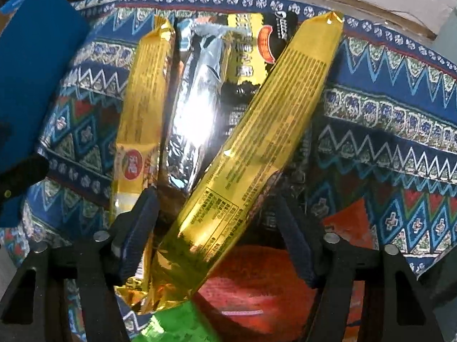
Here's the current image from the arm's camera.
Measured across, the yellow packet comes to 30 millimeters.
